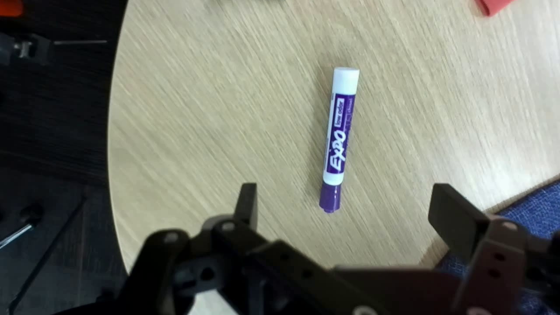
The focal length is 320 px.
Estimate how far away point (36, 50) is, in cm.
94.6
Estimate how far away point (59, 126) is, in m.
1.052
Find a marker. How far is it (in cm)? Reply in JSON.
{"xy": [347, 75], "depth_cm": 23.8}
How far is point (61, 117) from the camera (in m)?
1.041
